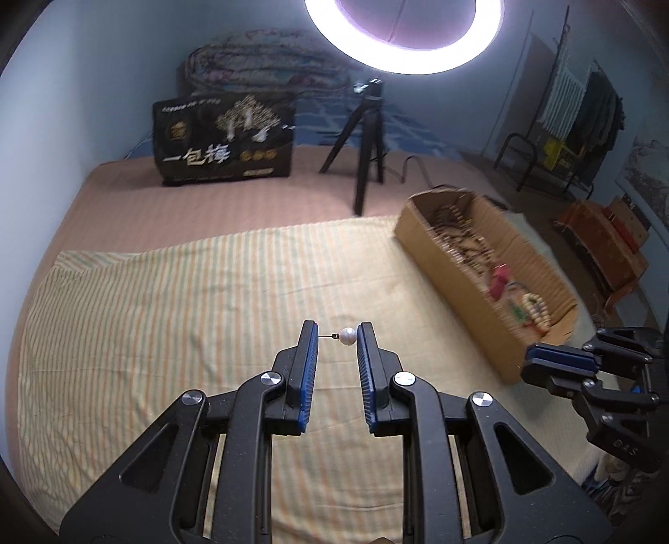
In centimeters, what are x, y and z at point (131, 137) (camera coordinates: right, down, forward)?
(-57.4, -35.7, 49.0)

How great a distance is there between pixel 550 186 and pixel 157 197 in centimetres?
301.3

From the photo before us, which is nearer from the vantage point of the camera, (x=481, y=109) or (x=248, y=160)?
(x=248, y=160)

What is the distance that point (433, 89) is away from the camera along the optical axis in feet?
4.71

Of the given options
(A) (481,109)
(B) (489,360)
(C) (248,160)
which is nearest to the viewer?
(B) (489,360)

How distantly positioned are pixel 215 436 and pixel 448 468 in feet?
0.23

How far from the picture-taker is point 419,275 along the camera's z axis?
31.4 centimetres

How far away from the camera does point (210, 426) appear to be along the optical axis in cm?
6.2

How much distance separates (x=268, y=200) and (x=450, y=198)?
278 millimetres

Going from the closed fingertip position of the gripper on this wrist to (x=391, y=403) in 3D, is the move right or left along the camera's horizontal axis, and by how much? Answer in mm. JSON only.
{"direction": "right", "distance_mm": 19}

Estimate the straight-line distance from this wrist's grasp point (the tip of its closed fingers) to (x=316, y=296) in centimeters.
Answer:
14.1

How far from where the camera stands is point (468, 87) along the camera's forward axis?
55.87 inches

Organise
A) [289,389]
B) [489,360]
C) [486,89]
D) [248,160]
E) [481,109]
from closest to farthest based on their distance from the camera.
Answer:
[289,389], [489,360], [248,160], [486,89], [481,109]

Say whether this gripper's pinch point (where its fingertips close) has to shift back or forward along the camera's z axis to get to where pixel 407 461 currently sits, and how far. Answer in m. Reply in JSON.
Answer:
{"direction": "back", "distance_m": 0.075}

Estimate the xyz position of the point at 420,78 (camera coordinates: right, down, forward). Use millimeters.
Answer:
(589, -1274, 1369)

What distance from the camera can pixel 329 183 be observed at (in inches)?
17.26

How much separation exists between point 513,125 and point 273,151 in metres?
2.38

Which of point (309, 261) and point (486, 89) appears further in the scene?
point (486, 89)

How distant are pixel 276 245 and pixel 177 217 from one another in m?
0.16

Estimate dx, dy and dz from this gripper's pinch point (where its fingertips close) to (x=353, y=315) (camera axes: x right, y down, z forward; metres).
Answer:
(0.019, 0.018, 0.131)

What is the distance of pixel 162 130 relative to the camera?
299mm

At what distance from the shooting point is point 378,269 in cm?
31.1

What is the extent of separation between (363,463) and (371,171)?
482 millimetres

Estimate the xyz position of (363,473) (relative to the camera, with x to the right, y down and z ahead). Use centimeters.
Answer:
(2.3, 17.1, 15.8)

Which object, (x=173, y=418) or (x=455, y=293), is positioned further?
(x=455, y=293)

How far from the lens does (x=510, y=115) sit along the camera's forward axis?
1585 mm

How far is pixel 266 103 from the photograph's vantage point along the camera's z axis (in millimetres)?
330
